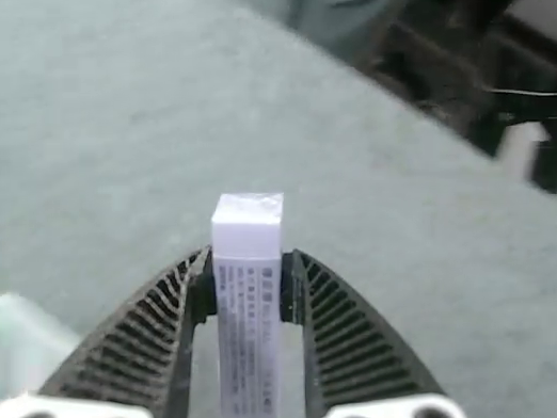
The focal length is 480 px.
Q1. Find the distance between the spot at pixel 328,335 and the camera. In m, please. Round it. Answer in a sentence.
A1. In this image, the depth of the spot at pixel 328,335 is roughly 0.10 m.

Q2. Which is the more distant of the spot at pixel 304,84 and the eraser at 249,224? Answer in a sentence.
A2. Between the spot at pixel 304,84 and the eraser at 249,224, the more distant from the lens is the spot at pixel 304,84.

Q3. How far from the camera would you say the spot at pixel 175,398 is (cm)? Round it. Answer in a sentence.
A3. Along the camera's viewing axis, the spot at pixel 175,398 is 9 cm out.

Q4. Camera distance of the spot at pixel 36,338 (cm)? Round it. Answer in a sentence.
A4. The distance from the camera to the spot at pixel 36,338 is 34 cm.

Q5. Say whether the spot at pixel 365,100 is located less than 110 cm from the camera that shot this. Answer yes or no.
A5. yes

